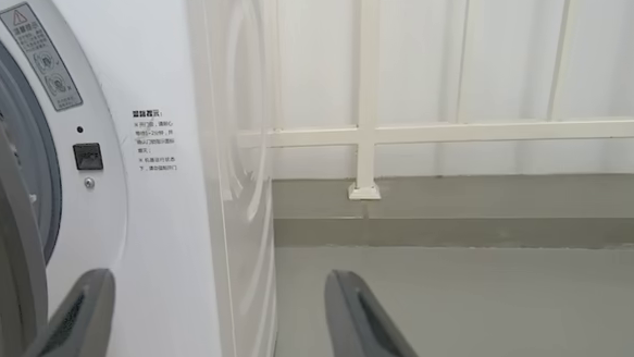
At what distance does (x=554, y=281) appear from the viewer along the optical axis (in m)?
1.108

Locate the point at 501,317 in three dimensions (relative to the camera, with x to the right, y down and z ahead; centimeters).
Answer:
(31.0, 24.0, 99.7)

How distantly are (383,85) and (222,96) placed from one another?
0.881 m

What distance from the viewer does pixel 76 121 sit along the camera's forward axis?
0.387m

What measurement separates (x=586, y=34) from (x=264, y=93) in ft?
2.806

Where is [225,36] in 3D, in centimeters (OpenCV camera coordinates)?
(-7.8, -12.1, 45.0)

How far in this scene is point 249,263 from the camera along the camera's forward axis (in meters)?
0.571

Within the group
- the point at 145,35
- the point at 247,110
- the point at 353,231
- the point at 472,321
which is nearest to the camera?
the point at 145,35

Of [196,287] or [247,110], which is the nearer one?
[196,287]

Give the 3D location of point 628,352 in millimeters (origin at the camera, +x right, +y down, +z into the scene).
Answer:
(463, 264, 905)

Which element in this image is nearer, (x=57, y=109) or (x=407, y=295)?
(x=57, y=109)

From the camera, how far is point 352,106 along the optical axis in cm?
126.2

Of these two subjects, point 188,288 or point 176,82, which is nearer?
point 176,82

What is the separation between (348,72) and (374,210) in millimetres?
315

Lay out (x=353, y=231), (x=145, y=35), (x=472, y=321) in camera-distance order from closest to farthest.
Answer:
(x=145, y=35)
(x=472, y=321)
(x=353, y=231)

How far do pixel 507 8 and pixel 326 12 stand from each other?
372mm

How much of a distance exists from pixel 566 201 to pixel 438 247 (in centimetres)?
29.8

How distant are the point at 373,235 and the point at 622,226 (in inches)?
19.55

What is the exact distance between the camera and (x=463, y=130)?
48.46 inches

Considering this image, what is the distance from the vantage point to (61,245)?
16.85 inches

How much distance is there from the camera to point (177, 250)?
1.328 feet

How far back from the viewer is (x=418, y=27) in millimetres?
1237

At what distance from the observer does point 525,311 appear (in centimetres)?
101.1
